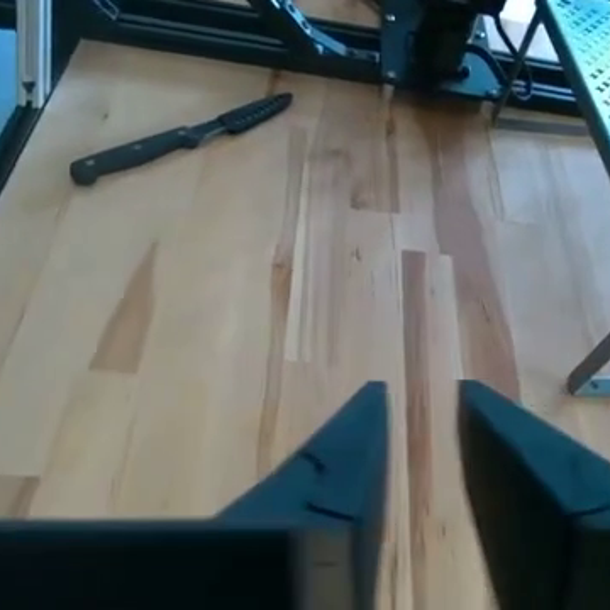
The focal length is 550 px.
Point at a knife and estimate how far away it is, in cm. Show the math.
Location: (148, 149)
Edges: (71, 176), (289, 103)
Span in the image = sqrt((289 - 71)**2 + (176 - 103)**2) = 230 px
Real span ~ 20.9 cm
Distance = focal length * real span / span in the image = 550 * 20.9 / 230 = 50.0 cm
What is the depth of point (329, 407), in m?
0.377
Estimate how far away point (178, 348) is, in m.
0.379
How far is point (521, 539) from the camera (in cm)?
7.8
